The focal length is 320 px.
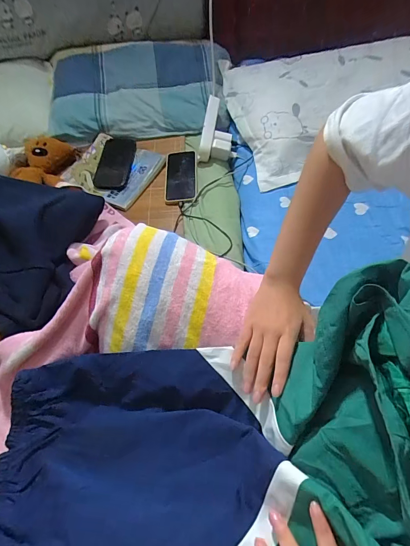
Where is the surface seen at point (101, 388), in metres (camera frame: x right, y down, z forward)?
(-0.138, 0.154, 0.422)

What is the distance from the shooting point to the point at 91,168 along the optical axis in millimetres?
811

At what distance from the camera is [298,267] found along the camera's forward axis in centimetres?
41.4

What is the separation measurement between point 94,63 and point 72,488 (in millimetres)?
1027

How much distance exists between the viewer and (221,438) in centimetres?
37.6

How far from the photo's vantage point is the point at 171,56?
90.3 centimetres

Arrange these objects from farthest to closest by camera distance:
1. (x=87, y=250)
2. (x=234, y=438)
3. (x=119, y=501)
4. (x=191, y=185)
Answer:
(x=191, y=185) > (x=87, y=250) > (x=234, y=438) > (x=119, y=501)

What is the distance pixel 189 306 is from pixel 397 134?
0.301 metres

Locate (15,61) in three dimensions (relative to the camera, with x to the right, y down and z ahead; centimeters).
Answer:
(-56.4, -63.0, 94.0)

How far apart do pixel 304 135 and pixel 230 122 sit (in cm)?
20.1

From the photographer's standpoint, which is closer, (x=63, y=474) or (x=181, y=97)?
(x=63, y=474)

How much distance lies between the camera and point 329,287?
0.634 meters

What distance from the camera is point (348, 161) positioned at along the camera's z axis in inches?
14.07

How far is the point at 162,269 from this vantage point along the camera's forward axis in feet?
1.439

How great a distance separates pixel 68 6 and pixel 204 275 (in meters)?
1.006

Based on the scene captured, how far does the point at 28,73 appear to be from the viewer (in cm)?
94.4

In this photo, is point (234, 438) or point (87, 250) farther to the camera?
point (87, 250)

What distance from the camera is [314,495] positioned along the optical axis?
290mm

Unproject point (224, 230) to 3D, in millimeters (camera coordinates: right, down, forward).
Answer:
(44, -95, 697)

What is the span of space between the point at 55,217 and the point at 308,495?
0.625 metres

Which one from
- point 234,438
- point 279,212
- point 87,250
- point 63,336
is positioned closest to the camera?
point 234,438

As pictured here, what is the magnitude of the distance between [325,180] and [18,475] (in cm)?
49.2

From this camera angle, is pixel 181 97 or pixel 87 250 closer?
pixel 87 250
